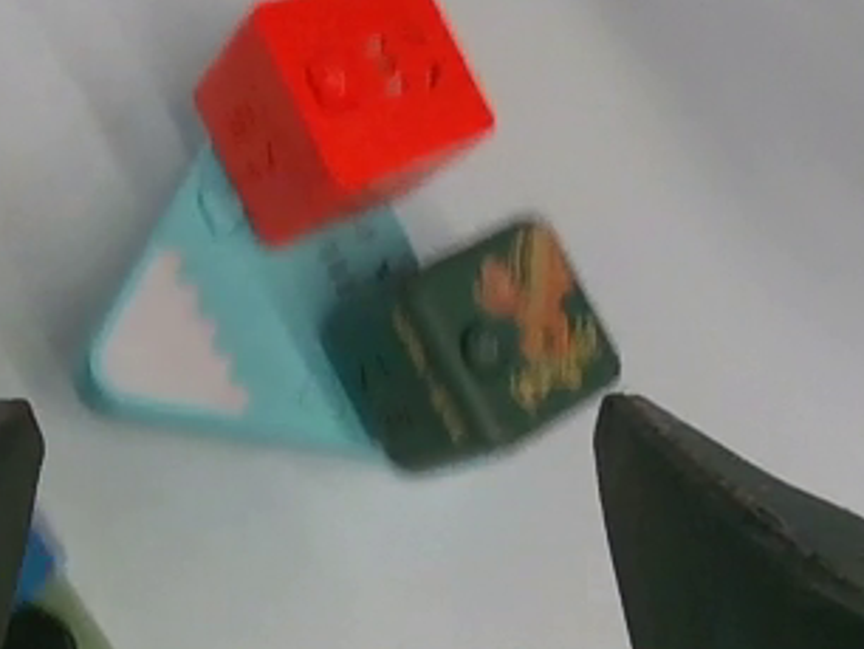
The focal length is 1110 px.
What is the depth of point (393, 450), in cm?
33.9
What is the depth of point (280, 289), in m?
0.35
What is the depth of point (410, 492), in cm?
38.6
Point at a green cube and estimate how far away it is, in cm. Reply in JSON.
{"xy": [464, 354], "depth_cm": 29.9}
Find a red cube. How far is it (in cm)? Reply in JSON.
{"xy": [337, 100], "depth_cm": 30.2}
